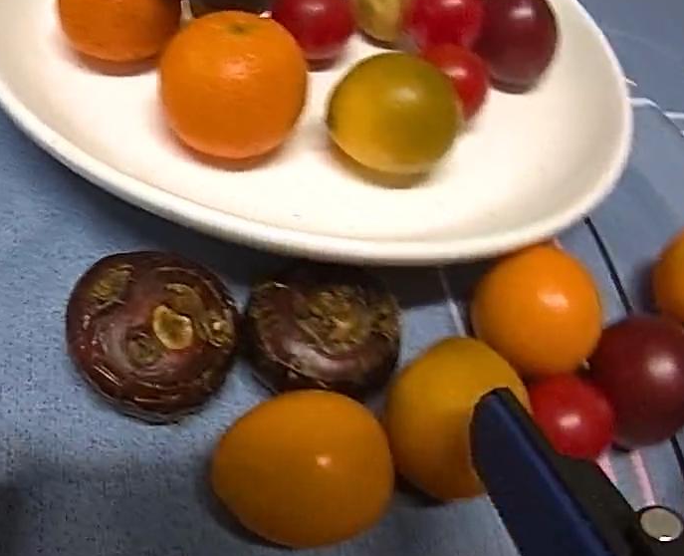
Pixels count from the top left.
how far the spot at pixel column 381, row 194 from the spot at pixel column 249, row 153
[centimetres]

4.4

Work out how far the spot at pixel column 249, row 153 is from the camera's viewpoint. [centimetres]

17.6

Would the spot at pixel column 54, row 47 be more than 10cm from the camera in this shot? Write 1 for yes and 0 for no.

1

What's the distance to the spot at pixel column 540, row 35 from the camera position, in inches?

8.7

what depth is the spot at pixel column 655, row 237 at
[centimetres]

23.0

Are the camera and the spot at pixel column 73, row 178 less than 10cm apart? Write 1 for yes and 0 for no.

0

